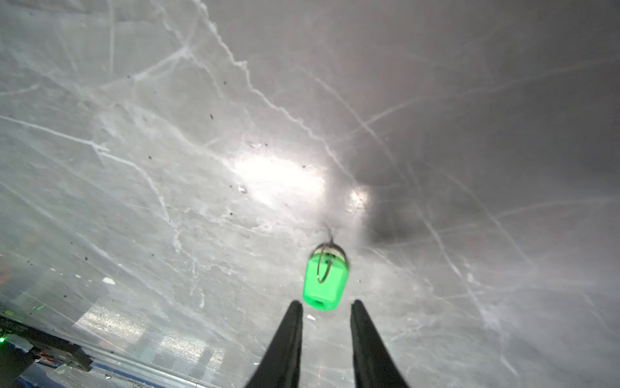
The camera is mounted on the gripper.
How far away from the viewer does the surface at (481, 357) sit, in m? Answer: approximately 0.131 metres
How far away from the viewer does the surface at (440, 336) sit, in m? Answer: approximately 0.129 metres
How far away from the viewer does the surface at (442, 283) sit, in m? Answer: approximately 0.106 metres
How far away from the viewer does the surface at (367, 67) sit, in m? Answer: approximately 0.067 metres
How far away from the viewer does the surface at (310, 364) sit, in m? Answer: approximately 0.186 metres
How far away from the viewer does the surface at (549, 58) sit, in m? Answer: approximately 0.057 metres
